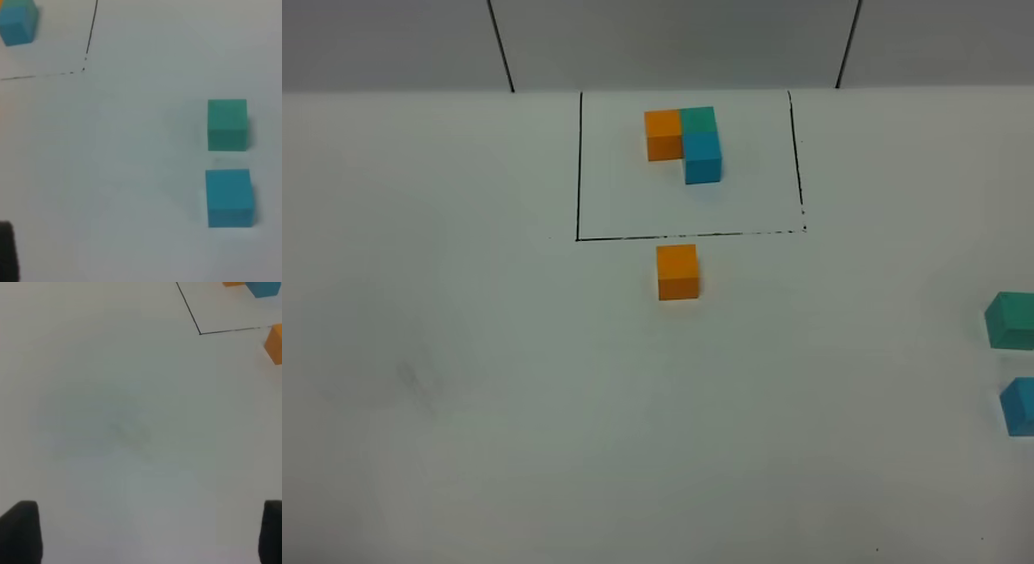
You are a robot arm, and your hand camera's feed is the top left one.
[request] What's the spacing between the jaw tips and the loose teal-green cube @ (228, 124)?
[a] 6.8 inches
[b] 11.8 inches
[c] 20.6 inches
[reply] [b] 11.8 inches
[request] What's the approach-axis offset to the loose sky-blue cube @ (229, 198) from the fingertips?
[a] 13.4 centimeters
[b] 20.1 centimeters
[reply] [b] 20.1 centimeters
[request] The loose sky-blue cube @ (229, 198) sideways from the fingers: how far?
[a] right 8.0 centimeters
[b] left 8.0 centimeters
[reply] [a] right 8.0 centimeters
